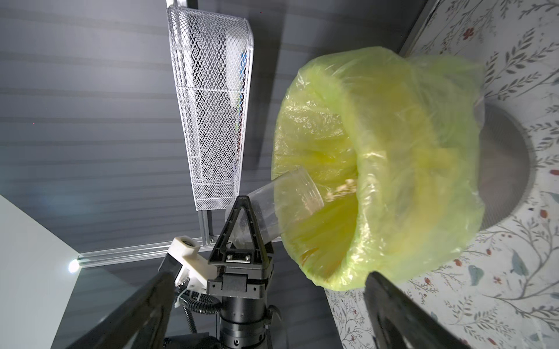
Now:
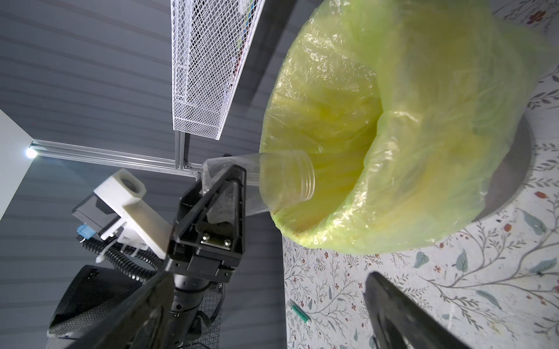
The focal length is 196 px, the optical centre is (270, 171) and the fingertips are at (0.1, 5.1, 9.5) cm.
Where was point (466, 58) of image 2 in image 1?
[402, 101]
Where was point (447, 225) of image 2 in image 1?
[460, 231]
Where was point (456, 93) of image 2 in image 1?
[406, 125]
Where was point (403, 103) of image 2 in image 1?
[367, 146]
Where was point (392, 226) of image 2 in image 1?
[406, 247]
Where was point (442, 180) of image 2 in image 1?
[431, 193]
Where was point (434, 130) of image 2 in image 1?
[402, 157]
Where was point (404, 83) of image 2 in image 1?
[363, 132]
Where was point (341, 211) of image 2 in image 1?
[354, 246]
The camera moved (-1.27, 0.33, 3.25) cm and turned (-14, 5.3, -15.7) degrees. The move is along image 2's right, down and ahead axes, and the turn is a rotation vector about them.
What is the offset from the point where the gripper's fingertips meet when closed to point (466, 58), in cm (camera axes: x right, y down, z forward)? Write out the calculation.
Same point in image 1: (402, 101)
Lens distortion: small
With the camera's turn undone = (402, 101) rotated by (14, -5.3, 15.7) degrees = (409, 88)
Disparity in x = 409 - 466 = -57 px
Pixels from centre = 409 - 270 = 139 px
Depth = (focal length * move right - pixels from centre * move ahead) / disparity = (196 * (-1.27) - 139 * 3.25) / (-57) = (-248.92 - 451.75) / (-57) = -700.67 / (-57) = 12.3 cm
Right of the camera ≈ 12.3 cm
Down from the camera ≈ -6.6 cm
Offset = (right, down, depth) - fingertips = (12.3, -6.6, 12.3) - (0.1, 5.1, 9.5) = (12.2, -11.7, 2.8) cm
If I closed now, would that point be between the fingertips? no
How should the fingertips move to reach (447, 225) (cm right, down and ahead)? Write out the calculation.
Same point in image 1: (460, 231)
Lens distortion: small
With the camera's turn undone = (460, 231) rotated by (14, -5.3, 15.7) degrees = (404, 219)
Disparity in x = 404 - 447 = -43 px
Pixels from centre = 404 - 270 = 134 px
Depth = (focal length * move right - pixels from centre * move ahead) / disparity = (196 * (-1.27) - 134 * 3.25) / (-43) = (-248.92 - 435.5) / (-43) = -684.42 / (-43) = 15.9 cm
Right of the camera ≈ 14.4 cm
Down from the camera ≈ 4.1 cm
Offset = (right, down, depth) - fingertips = (14.4, 4.1, 15.9) - (0.1, 5.1, 9.5) = (14.3, -1.0, 6.4) cm
If I closed now, would that point be between the fingertips? no
